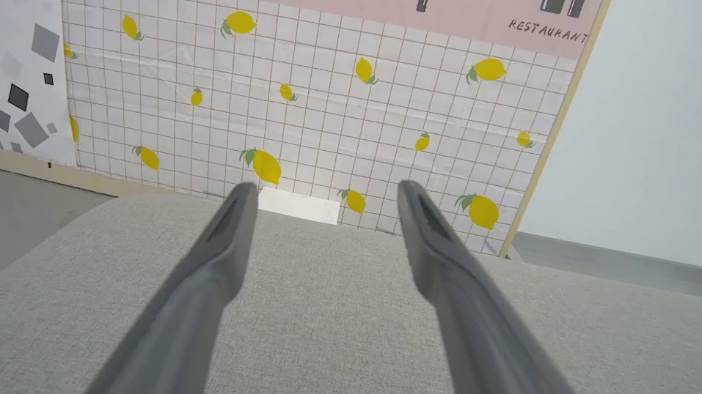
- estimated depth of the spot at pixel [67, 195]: 98.1 centimeters
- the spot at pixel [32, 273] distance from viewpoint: 30.0 centimeters
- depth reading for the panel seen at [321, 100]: 87.1 centimeters
